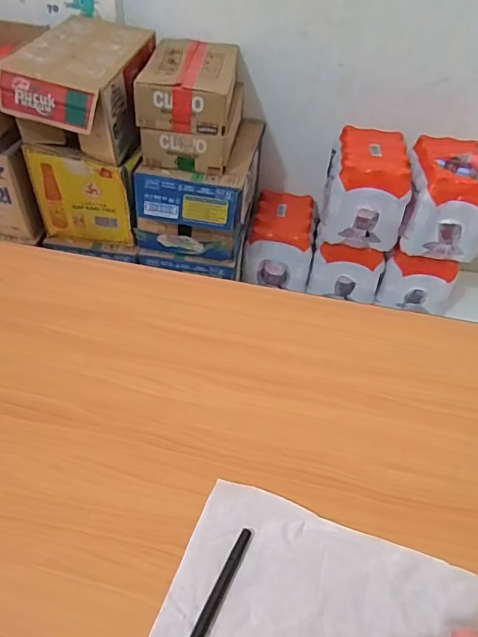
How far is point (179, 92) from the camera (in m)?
1.23
